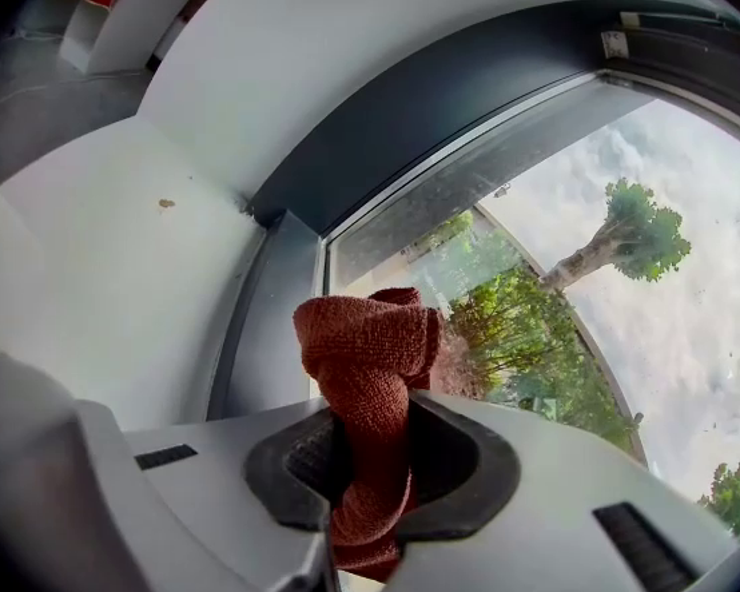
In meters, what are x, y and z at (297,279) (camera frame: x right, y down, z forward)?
(-0.081, -0.017, 0.219)

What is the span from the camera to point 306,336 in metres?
0.091

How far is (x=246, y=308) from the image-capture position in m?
0.159

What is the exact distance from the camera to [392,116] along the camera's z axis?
0.635 ft

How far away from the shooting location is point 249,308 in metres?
0.159

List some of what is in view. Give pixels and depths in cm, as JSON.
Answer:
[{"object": "cloth", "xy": [366, 393], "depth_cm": 7.8}]

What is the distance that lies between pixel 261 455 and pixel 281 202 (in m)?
0.288

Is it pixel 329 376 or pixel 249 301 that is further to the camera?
pixel 249 301

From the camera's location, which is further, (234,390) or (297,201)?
(297,201)

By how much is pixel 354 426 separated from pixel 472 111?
0.334 m

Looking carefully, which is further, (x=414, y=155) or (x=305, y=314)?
(x=414, y=155)

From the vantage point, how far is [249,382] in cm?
12.8

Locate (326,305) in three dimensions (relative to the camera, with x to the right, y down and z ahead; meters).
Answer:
(-0.020, 0.004, 0.093)

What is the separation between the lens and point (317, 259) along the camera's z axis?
0.878 feet

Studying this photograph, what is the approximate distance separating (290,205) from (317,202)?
0.038 meters

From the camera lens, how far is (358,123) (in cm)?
19.9

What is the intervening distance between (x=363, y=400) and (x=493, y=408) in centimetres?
5.5

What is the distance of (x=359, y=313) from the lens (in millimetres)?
92
